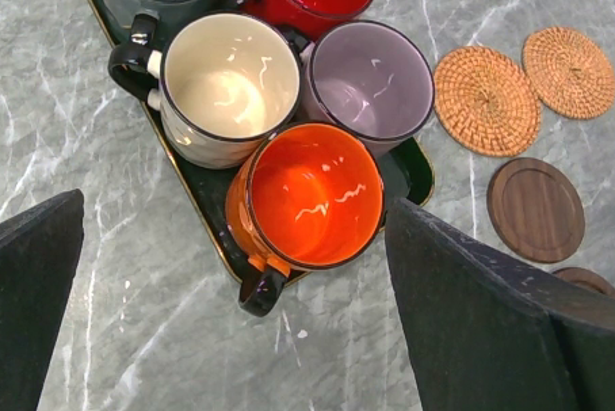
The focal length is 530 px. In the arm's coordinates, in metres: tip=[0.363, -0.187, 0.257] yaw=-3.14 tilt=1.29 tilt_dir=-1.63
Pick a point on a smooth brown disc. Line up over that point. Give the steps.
Smooth brown disc: pixel (534, 205)
Going straight down, the gripper lands at: (169, 301)
Gap right in the picture ≈ 0.296 m
Gap up in the picture ≈ 0.087 m
Picture right, in the arm's axes = (cos(yaw), sin(yaw)) = (cos(-3.14), sin(-3.14)) = (-1.000, -0.002)
Picture up, in the arm's axes = (-sin(yaw), cos(yaw)) = (0.002, -1.000)
Move = gap right · picture right + gap up · picture up = 0.296 · (-1.000, -0.002) + 0.087 · (0.002, -1.000) = (-0.296, -0.088) m
Goal = tip + move = (0.363, -0.187) + (-0.296, -0.088) = (0.067, -0.275) m
Distance to move = √((-0.296)² + (-0.088)²) = 0.309 m
Already lined up (within 0.02 m)? 0.309 ≥ 0.02, so no
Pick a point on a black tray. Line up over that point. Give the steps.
Black tray: pixel (408, 171)
Going straight down, the gripper lands at: (169, 301)
Gap right in the picture ≈ 0.182 m
Gap up in the picture ≈ 0.107 m
Picture right, in the arm's axes = (cos(yaw), sin(yaw)) = (cos(-3.14), sin(-3.14)) = (-1.000, -0.002)
Picture up, in the arm's axes = (-sin(yaw), cos(yaw)) = (0.002, -1.000)
Move = gap right · picture right + gap up · picture up = 0.182 · (-1.000, -0.002) + 0.107 · (0.002, -1.000) = (-0.182, -0.107) m
Goal = tip + move = (0.363, -0.187) + (-0.182, -0.107) = (0.181, -0.294) m
Distance to move = √((-0.182)² + (-0.107)²) = 0.211 m
Already lined up (within 0.02 m)? 0.211 ≥ 0.02, so no
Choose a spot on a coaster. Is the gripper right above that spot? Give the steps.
Coaster: pixel (486, 106)
Going straight down, the gripper lands at: (169, 301)
Gap right in the picture ≈ 0.264 m
Gap up in the picture ≈ 0.175 m
Picture right, in the arm's axes = (cos(yaw), sin(yaw)) = (cos(-3.14), sin(-3.14)) = (-1.000, -0.002)
Picture up, in the arm's axes = (-sin(yaw), cos(yaw)) = (0.002, -1.000)
Move = gap right · picture right + gap up · picture up = 0.264 · (-1.000, -0.002) + 0.175 · (0.002, -1.000) = (-0.264, -0.176) m
Goal = tip + move = (0.363, -0.187) + (-0.264, -0.176) = (0.099, -0.363) m
Distance to move = √((-0.264)² + (-0.176)²) = 0.317 m
Lined up (within 0.02 m)? 0.317 ≥ 0.02, so no
